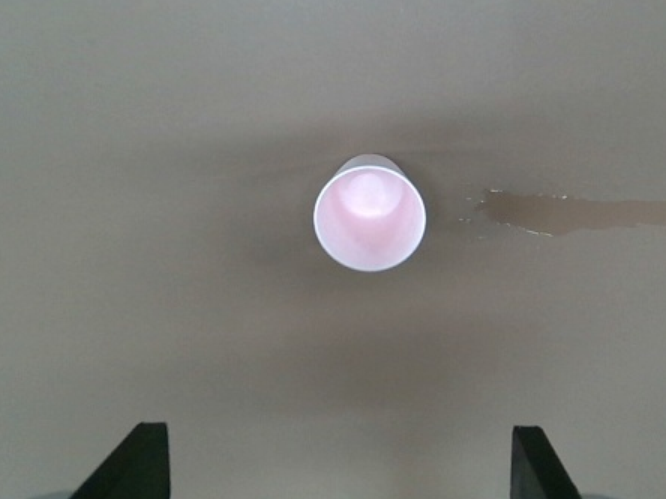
**Question:** Suppose you drive the end effector forward by 50 centimetres. Would you still come up short of the thin brownish spill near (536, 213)? Write 1 for yes and 0 for no.
**Answer:** 0

**Question:** camera view, up or down, to get the fingers pointed at the thin brownish spill
**Answer:** Up.

**Question:** Is the thin brownish spill positioned to the left or right of the gripper in this frame?
**Answer:** Right.

**Question:** What's the fingertip-to-target distance if the target is the pink cup?
**Answer:** 31.7 centimetres.

